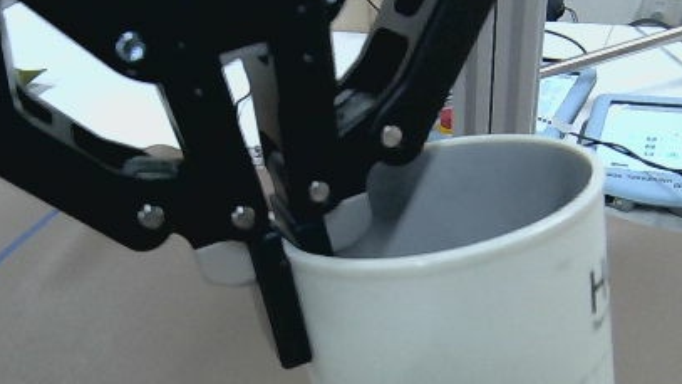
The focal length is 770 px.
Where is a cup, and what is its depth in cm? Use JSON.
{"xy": [461, 327], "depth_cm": 17.0}
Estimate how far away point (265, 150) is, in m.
0.182
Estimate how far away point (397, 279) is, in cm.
16.7
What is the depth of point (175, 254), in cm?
67.3
